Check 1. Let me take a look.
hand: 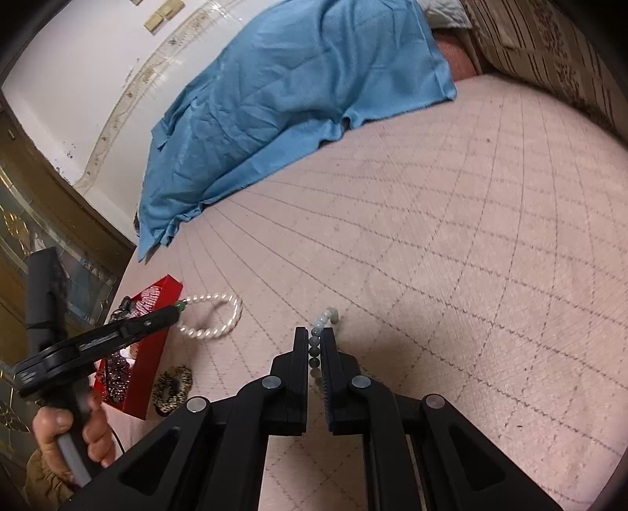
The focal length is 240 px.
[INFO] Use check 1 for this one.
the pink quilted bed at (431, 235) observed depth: 17.5 cm
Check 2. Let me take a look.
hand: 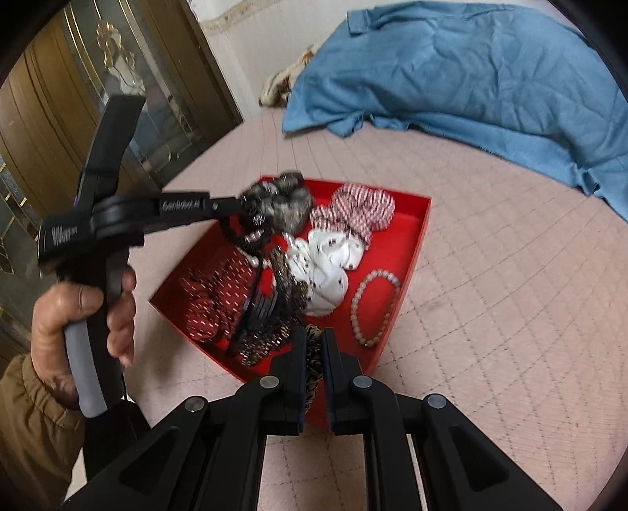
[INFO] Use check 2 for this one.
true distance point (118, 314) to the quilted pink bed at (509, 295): 31.9 cm
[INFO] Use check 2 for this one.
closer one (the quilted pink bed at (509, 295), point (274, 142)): the quilted pink bed at (509, 295)
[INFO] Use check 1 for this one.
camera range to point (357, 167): 29.4 cm
